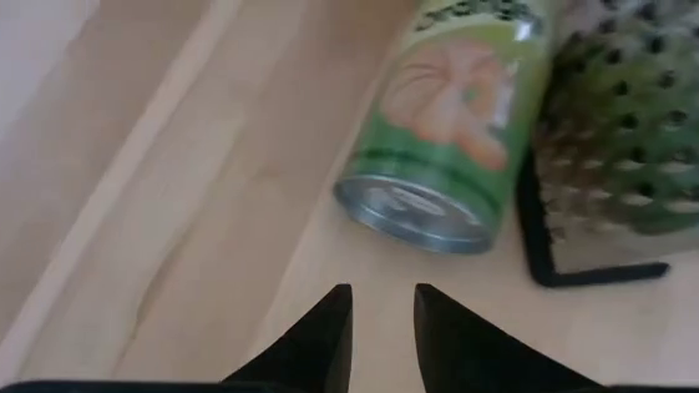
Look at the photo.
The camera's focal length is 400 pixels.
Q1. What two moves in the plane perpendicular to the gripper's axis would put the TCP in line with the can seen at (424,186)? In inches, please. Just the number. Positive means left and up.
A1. -0.7, 0.9

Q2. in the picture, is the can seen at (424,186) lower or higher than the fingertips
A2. higher

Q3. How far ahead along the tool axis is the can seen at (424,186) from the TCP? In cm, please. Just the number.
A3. 3.7

